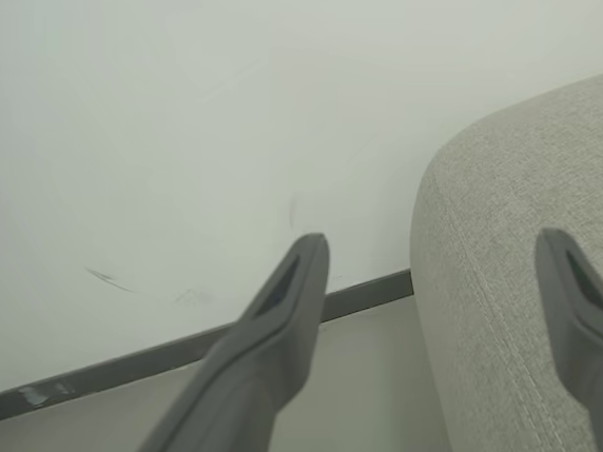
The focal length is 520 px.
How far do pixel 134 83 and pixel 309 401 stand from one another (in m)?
0.441

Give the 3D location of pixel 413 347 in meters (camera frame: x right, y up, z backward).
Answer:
(0.152, -0.166, -0.701)

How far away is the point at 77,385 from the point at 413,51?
709 mm

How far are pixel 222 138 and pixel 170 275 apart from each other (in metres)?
0.227

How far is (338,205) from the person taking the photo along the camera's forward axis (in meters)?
0.725

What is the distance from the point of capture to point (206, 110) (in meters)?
0.654

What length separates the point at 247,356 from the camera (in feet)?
0.269

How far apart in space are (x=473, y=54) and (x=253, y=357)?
61.1cm

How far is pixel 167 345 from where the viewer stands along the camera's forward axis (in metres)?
0.853

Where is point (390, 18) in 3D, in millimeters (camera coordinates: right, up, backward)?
(101, 235, -590)

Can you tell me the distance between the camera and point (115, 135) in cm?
67.4

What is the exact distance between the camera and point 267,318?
0.290ft

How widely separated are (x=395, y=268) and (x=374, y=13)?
0.360m

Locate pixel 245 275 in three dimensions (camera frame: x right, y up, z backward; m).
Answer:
(-0.077, -0.072, -0.787)

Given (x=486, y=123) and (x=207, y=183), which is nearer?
(x=486, y=123)

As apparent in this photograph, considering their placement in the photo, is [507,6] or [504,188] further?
[507,6]

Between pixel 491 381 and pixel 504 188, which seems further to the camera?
pixel 504 188

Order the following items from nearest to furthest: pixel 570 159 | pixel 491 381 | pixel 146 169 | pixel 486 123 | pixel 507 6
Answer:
pixel 491 381 < pixel 570 159 < pixel 486 123 < pixel 507 6 < pixel 146 169

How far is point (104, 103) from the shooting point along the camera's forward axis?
652 mm

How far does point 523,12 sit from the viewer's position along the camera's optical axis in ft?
1.900

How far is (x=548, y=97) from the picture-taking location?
1.218 ft

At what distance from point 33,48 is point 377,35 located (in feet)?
1.218

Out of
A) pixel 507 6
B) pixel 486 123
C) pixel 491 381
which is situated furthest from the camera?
pixel 507 6
